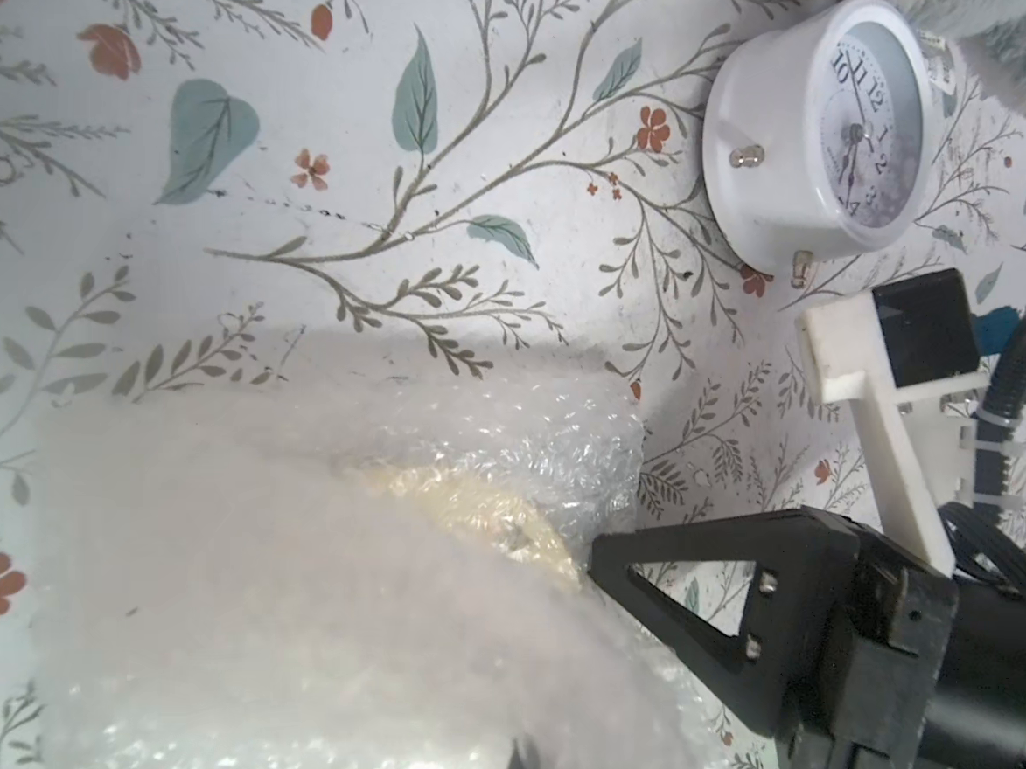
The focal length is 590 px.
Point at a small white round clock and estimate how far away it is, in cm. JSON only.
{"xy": [819, 138], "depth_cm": 20.0}
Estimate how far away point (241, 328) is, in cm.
16.6
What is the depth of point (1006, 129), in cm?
34.1
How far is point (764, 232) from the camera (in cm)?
22.5
